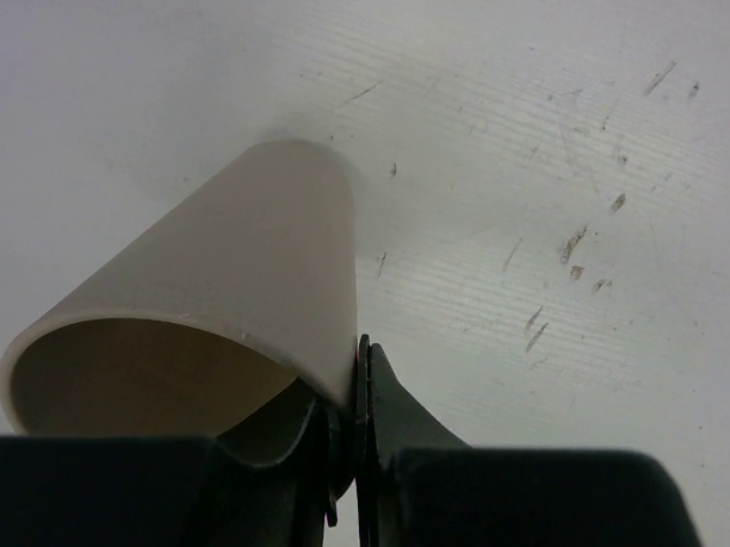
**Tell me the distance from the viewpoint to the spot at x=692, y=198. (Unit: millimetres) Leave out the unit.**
211

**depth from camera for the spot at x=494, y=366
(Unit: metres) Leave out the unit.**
0.258

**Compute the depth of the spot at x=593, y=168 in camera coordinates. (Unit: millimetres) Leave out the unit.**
211

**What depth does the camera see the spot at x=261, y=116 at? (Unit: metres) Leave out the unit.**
0.219

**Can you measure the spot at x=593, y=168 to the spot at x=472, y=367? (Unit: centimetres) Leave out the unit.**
12.1

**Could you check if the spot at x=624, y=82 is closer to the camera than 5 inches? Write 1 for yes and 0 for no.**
0

